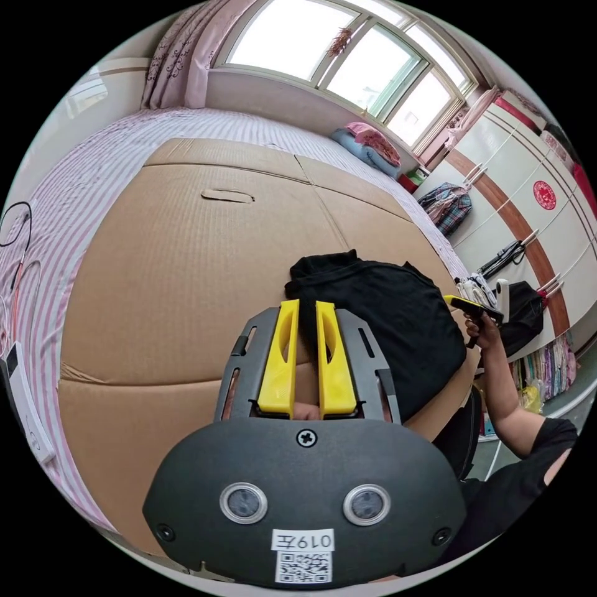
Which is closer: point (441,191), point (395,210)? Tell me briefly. Point (395,210) is closer.
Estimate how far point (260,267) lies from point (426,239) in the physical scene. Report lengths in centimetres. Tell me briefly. About 188 centimeters.
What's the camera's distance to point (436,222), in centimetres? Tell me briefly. I'd say 317 centimeters.
